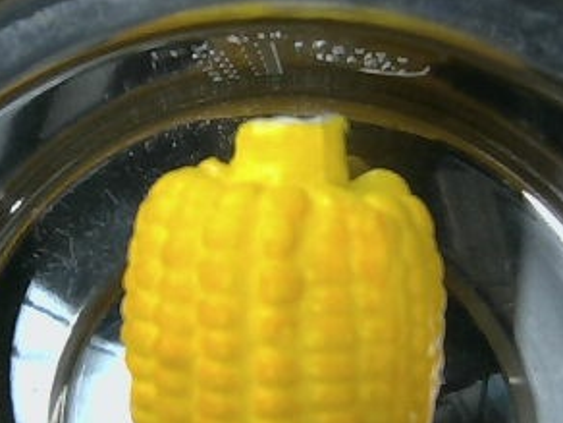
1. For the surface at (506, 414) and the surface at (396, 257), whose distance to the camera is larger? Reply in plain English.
I think the surface at (506, 414).
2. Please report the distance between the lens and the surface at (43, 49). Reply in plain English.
I'd say 16.4 cm.
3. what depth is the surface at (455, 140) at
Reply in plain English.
21.8 cm, roughly.
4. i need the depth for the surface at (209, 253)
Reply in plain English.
I'd estimate 13.7 cm.
